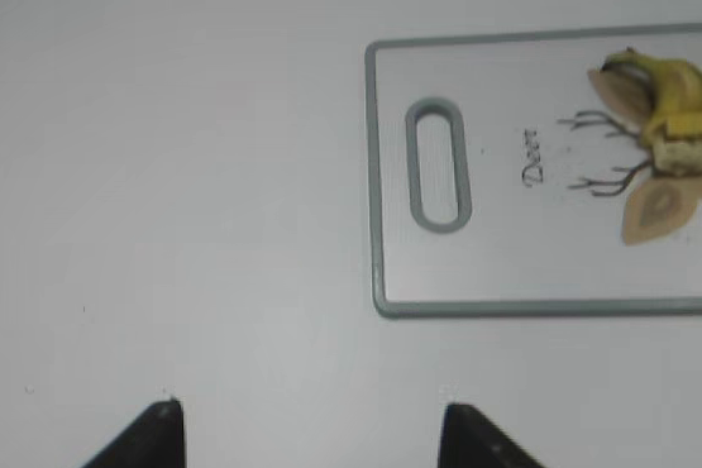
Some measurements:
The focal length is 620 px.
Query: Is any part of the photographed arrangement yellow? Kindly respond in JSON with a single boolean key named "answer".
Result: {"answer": true}
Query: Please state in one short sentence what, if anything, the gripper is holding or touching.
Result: The gripper does not appear to be holding anything.
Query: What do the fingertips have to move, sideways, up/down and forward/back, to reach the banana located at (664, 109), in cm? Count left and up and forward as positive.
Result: -24.0, +3.5, +33.6
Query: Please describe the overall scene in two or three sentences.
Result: The photo looks down on a plain, pale surface, with two dark gripper fingertips visible along the bottom edge. On the right, partly cut off by the frame, lies a light cutting board with a grey border and a handle slot. A food arrangement that includes a banana, antler-like dark twigs and tan ear-shaped pieces rests on it, beside a handwritten word.
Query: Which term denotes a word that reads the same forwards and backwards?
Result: A palindrome
